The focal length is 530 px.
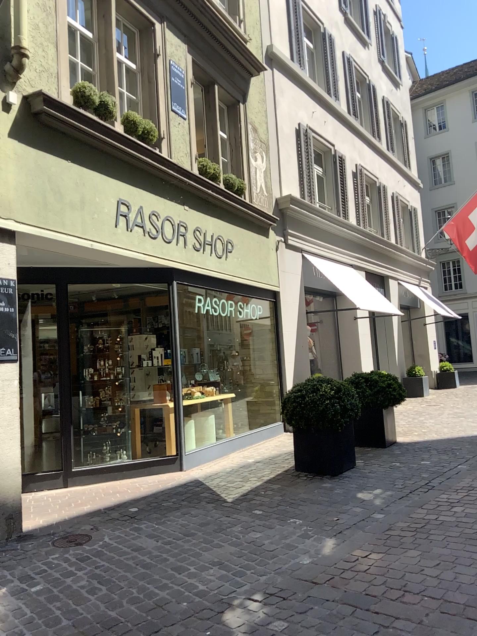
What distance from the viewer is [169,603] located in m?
2.91

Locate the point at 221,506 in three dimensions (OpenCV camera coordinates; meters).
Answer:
(-0.16, 1.64, 4.55)

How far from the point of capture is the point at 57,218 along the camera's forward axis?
462 centimetres

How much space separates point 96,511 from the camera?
4.54 meters

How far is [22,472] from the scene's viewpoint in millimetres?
4496

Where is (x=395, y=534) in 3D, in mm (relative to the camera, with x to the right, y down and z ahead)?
(1073, 1504, 3650)

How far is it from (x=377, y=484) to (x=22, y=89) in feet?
15.8

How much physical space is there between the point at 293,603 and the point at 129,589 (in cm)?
98

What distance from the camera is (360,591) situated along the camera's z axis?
2.84 metres

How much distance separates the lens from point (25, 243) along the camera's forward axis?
4613 millimetres

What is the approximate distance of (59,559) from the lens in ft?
11.6

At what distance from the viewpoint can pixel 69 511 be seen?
4.50 metres

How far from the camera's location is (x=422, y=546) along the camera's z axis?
3.39m

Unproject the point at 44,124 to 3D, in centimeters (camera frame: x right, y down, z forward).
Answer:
(-171, -169, 465)
